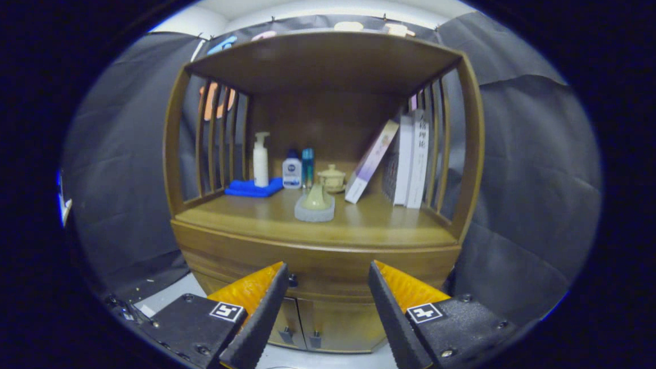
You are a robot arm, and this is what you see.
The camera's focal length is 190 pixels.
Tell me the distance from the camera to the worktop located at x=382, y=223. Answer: 31.1 cm
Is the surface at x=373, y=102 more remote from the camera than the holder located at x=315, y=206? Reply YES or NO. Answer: YES
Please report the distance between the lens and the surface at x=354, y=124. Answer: 54.4 cm
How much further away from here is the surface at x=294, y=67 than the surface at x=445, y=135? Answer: 4.8 cm
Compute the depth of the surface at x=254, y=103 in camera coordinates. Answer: 54.5 cm
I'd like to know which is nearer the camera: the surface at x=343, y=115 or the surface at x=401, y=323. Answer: the surface at x=401, y=323
